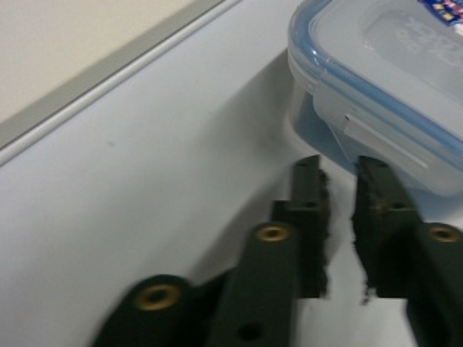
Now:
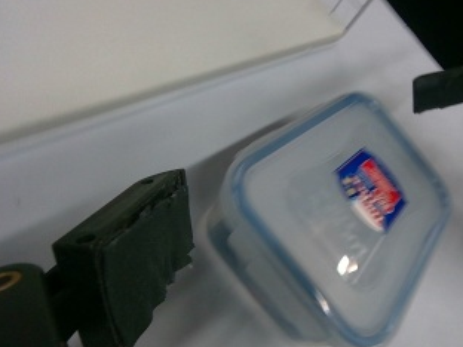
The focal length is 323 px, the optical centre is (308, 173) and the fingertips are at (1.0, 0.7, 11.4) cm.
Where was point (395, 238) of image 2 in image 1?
out of view
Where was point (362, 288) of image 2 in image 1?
out of view
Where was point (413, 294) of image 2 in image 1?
out of view
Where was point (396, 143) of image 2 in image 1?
out of view
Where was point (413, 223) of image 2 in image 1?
out of view
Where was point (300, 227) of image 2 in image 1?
[394, 66]
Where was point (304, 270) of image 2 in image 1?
[413, 108]
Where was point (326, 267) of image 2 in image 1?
[442, 103]
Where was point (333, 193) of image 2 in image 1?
[424, 23]
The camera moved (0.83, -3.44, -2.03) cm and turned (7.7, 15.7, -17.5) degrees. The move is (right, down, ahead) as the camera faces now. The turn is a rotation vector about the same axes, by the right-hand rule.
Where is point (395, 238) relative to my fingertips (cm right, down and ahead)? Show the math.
In image 1: out of view, so can't triangulate
Depth by eye ≈ 14.9 cm
Right of the camera = (x - centre x) × depth / focal length = (395 - 308) × 14.9 / 323 = 4.0 cm
Down from the camera = (y - centre y) × depth / focal length = (238 - 173) × 14.9 / 323 = 3.0 cm
From the fingertips = (right, down, depth) - fingertips = (4.0, 3.0, 14.9) - (1.0, 0.7, 11.4) = (3.0, 2.3, 3.5) cm
If I closed now, would that point be between the fingertips? no
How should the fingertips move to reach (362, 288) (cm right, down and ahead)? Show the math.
In image 1: out of view, so can't triangulate
Depth by eye ≈ 12.7 cm
Right of the camera = (x - centre x) × depth / focal length = (362 - 308) × 12.7 / 323 = 2.1 cm
Down from the camera = (y - centre y) × depth / focal length = (288 - 173) × 12.7 / 323 = 4.5 cm
From the fingertips = (right, down, depth) - fingertips = (2.1, 4.5, 12.7) - (1.0, 0.7, 11.4) = (1.1, 3.8, 1.3) cm
If I closed now, would that point be between the fingertips? no
